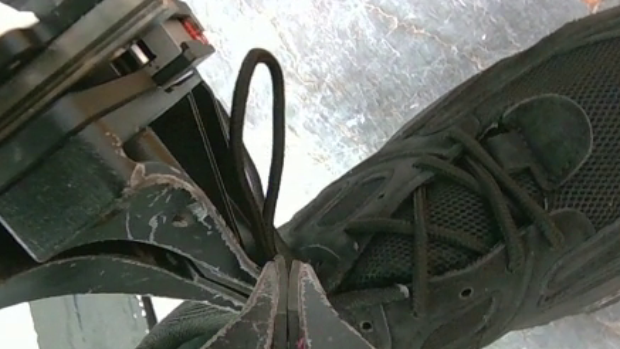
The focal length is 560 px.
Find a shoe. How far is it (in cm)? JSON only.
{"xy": [571, 173], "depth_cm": 16.5}
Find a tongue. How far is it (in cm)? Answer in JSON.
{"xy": [542, 138], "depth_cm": 17.0}
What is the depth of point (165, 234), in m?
0.126
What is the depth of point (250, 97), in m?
0.331
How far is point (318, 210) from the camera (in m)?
0.207
